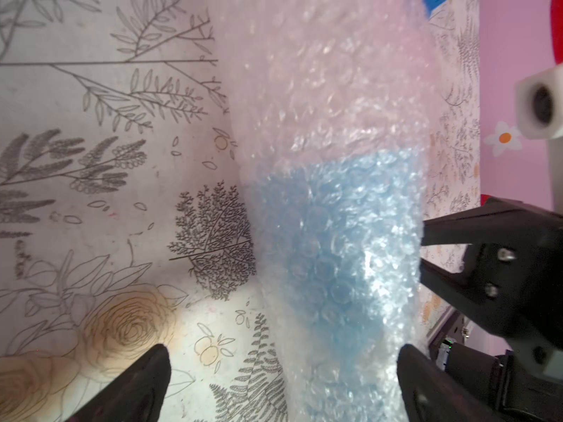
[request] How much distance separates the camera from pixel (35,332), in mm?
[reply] 93
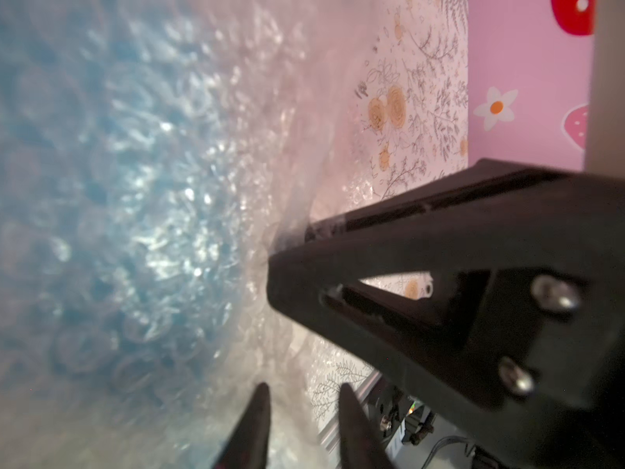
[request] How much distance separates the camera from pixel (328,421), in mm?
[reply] 224
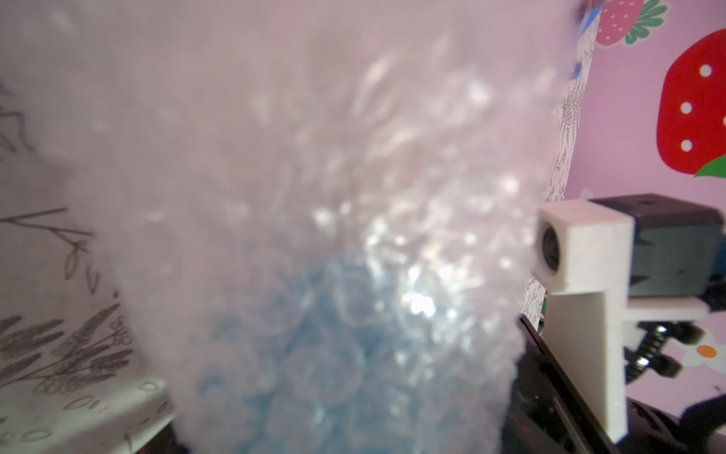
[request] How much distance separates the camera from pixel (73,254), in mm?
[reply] 68
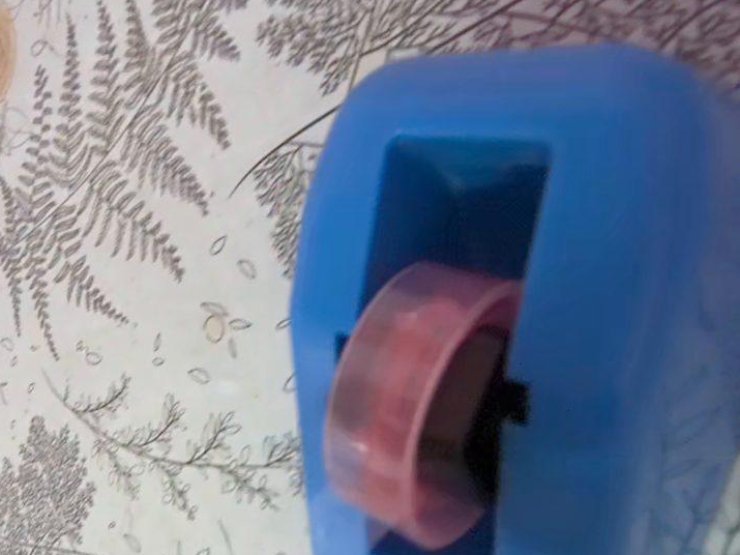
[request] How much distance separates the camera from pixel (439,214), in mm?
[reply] 117
